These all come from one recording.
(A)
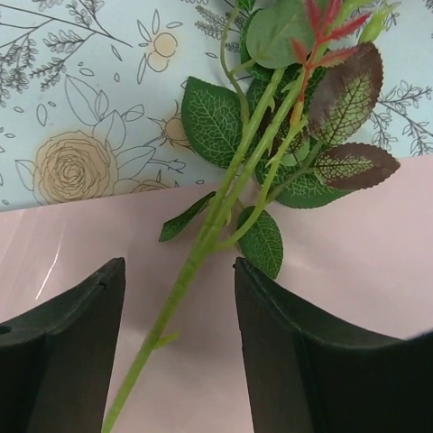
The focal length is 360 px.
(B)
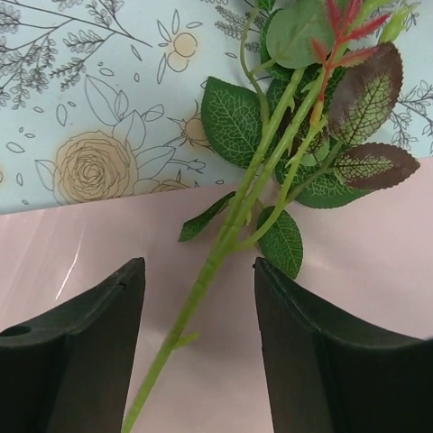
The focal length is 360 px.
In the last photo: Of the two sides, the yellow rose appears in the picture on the left.
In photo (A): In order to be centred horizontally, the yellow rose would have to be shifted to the right.
